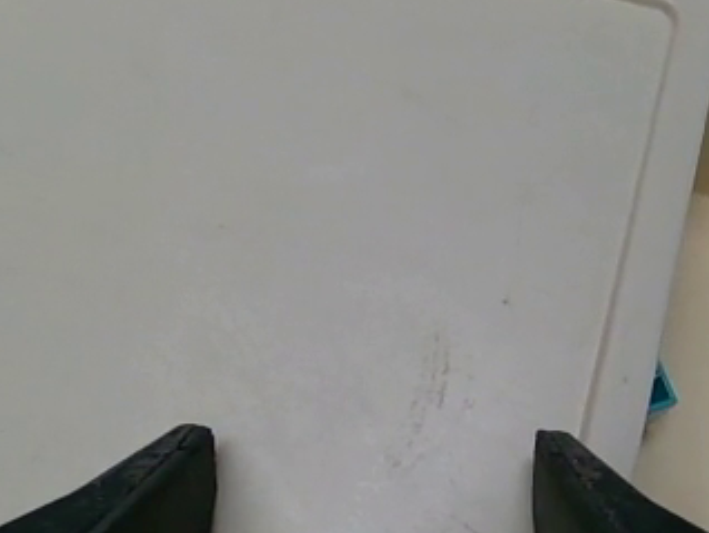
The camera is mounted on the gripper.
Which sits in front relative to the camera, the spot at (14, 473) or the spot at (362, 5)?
spot at (14, 473)
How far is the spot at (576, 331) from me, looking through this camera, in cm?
14.7
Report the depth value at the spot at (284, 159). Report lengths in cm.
16.4
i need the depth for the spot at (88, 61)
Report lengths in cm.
17.5
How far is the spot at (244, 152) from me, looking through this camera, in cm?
16.5
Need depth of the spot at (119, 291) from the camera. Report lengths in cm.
15.4
